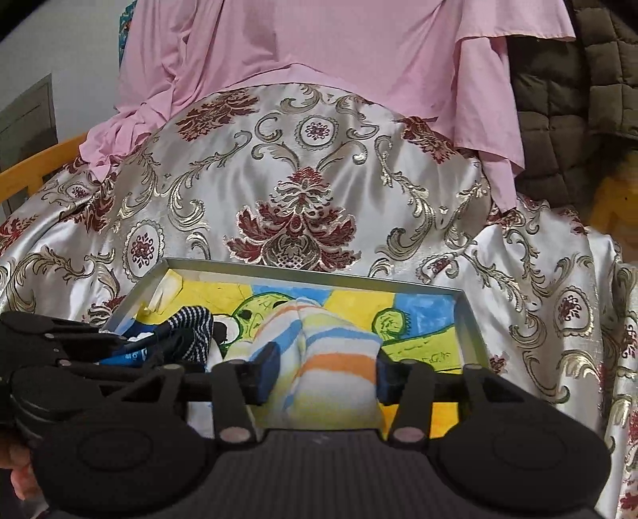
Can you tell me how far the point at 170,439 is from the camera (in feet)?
0.16

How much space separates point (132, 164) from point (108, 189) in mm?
68

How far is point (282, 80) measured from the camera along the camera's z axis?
0.48m

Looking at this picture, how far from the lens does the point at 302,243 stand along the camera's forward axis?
379 mm

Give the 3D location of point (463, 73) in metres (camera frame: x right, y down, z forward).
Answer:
(0.262, -0.377, 0.405)

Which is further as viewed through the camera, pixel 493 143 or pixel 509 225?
pixel 493 143

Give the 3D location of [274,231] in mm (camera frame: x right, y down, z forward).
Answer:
(-63, -60, 380)

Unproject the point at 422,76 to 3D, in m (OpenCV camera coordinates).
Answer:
(0.261, -0.526, 0.613)

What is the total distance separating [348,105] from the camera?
0.44 m

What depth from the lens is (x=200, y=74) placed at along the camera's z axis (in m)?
0.65

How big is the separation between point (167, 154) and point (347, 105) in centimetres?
30.7

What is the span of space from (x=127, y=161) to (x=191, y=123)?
148 millimetres

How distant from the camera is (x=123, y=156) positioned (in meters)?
0.48

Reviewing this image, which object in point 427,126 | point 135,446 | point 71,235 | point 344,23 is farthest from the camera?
point 344,23

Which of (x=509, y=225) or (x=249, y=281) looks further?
(x=509, y=225)

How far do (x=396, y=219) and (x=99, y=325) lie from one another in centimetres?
37.9

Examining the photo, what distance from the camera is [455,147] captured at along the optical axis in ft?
1.49

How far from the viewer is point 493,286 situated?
32.8cm

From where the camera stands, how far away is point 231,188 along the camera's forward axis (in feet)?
1.22

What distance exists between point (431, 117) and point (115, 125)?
0.78 meters

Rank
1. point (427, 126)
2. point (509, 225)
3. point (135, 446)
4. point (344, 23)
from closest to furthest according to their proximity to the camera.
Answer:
point (135, 446), point (509, 225), point (427, 126), point (344, 23)

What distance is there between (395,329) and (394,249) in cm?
12.6

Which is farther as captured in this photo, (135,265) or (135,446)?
(135,265)
